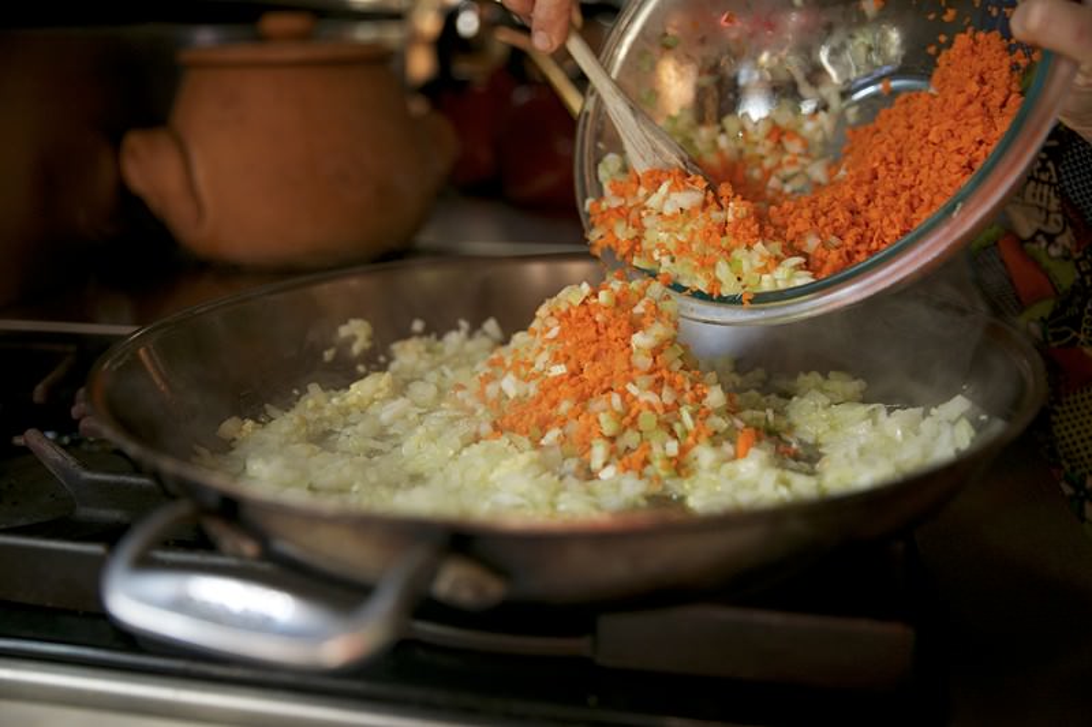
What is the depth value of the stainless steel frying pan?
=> ~0.54 metres.
